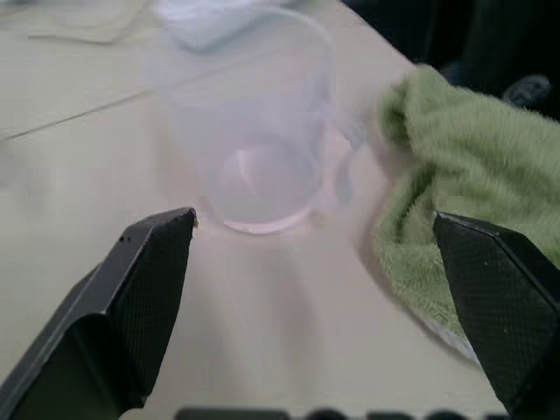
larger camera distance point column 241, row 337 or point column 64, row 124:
point column 64, row 124
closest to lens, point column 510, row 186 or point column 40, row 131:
point column 510, row 186
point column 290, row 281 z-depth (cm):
19.8
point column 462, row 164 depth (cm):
18.0
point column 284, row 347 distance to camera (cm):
17.7
